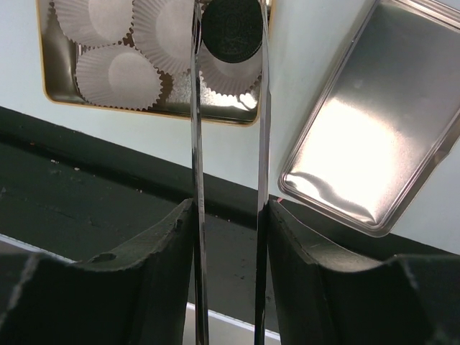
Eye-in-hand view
Seen from the wrist camera, the lid at <366, 151> is offset from the fingertips by 12.6 centimeters to the right.
From the fingertips, the distance to the paper cup at <223, 72> comes to 14.0 centimeters.
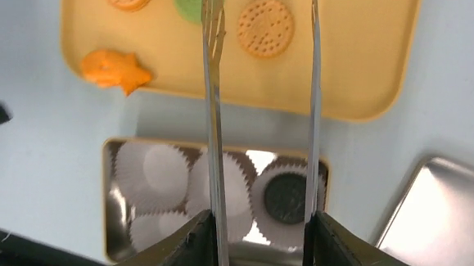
Seen from the wrist camera, the black cookie at <286, 196> is offset from the fingertips by 2.0 centimeters to the right.
